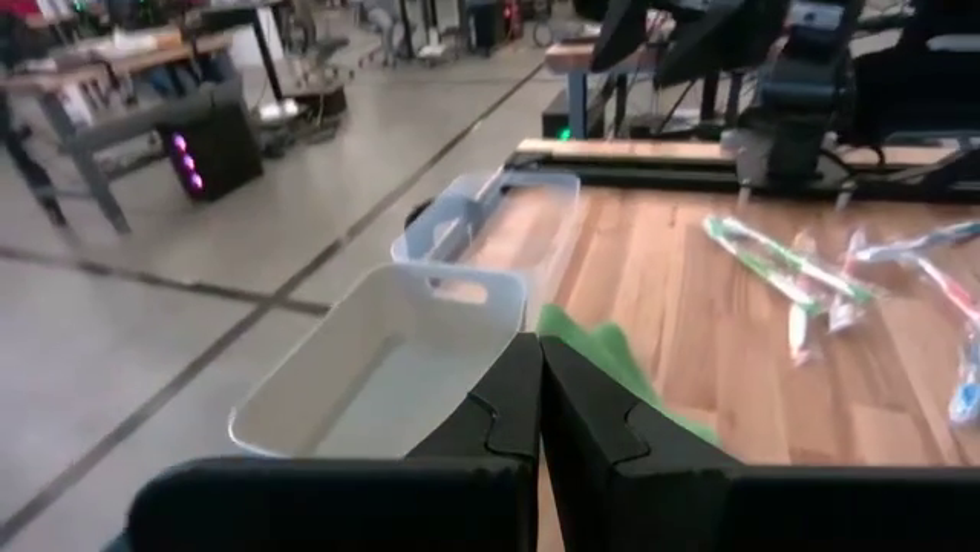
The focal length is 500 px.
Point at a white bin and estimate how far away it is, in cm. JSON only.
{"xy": [501, 204], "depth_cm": 66.8}
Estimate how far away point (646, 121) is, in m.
2.834
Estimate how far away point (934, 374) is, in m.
0.366
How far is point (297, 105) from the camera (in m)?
4.425
